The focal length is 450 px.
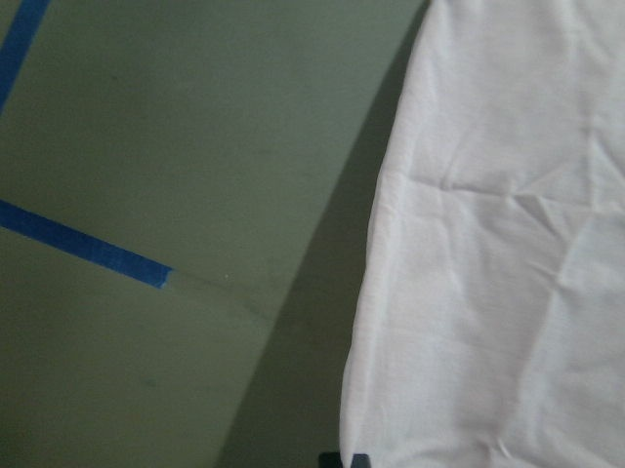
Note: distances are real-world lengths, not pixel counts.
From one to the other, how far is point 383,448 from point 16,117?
0.21m

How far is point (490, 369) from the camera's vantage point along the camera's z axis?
0.676ft

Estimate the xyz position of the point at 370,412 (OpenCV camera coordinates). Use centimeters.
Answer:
(2.5, 7.6, 19.6)

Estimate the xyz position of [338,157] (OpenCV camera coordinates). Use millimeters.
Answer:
(11, -35, 199)

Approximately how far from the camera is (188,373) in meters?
0.20

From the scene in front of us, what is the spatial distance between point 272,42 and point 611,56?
0.507 ft

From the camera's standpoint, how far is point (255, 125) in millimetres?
196

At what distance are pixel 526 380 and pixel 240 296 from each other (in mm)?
135

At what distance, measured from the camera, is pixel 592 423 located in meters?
0.21

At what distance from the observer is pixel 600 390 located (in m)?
0.21

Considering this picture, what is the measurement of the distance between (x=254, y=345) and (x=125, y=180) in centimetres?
9.0

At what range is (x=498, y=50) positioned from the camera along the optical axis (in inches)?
8.05

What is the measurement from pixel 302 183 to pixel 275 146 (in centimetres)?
2.0

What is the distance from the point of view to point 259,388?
19.9 centimetres

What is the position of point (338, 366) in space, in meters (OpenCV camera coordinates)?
(0.011, 0.057, 0.201)

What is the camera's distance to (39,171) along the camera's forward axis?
0.623ft

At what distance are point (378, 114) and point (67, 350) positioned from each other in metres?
0.17

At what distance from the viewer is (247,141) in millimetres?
196
